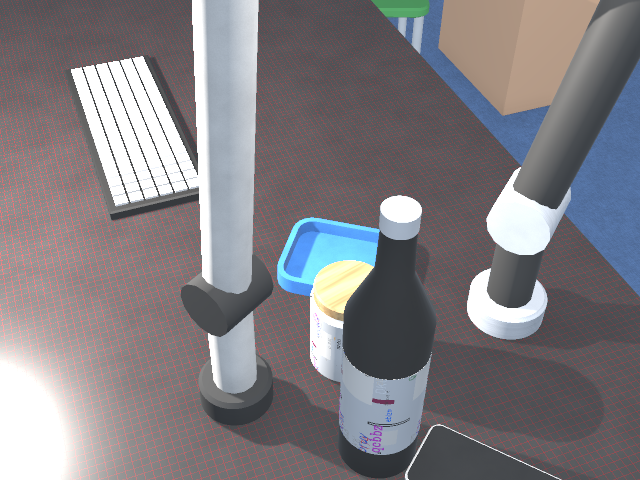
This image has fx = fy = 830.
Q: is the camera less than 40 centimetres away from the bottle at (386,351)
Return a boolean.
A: false
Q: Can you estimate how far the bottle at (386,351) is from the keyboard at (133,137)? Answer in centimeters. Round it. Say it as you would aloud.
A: sixty-two centimetres
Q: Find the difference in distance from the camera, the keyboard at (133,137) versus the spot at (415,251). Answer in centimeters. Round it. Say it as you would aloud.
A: fifty-two centimetres
